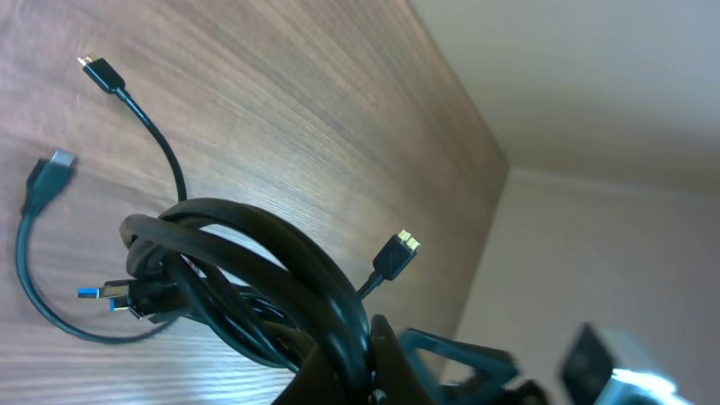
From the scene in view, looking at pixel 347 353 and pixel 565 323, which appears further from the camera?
pixel 565 323

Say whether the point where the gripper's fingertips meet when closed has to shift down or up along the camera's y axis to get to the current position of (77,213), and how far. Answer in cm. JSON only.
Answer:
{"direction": "up", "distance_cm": 2.6}

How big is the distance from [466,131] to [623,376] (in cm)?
63.5

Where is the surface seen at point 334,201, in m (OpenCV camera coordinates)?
(-0.036, -0.002, 0.501)

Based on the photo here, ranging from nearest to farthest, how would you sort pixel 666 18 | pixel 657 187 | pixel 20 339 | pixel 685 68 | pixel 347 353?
pixel 347 353 < pixel 20 339 < pixel 666 18 < pixel 685 68 < pixel 657 187

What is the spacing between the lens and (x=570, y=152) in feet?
2.631

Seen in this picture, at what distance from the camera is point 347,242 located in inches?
21.20

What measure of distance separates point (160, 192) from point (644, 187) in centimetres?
97.1

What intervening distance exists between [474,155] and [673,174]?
396 mm

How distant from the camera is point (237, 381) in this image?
0.435 meters

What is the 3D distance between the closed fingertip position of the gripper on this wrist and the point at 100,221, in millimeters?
294

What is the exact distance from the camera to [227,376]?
0.423 meters

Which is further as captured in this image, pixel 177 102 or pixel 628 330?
pixel 628 330

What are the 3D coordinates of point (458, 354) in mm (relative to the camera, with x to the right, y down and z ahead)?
(62, 96, 231)

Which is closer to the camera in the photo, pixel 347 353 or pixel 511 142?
pixel 347 353

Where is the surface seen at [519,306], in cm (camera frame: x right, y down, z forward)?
(38.7, 25.1, 88.7)

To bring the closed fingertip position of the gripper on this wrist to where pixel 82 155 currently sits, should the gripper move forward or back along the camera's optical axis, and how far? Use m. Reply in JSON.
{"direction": "forward", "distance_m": 0.185}

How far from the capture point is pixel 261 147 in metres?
0.399

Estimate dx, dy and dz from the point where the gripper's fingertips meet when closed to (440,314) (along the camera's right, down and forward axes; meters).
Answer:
(0.184, 0.221, 0.743)

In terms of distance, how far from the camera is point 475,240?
0.905 metres

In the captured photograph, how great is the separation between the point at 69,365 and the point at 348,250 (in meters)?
0.337

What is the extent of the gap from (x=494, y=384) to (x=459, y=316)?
72.7cm

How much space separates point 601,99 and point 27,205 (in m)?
0.742

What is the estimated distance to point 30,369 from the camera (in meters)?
0.281

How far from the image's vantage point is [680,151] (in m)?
0.653

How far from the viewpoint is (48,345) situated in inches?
11.28

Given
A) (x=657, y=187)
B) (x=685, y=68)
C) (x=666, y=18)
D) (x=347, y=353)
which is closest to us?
(x=347, y=353)
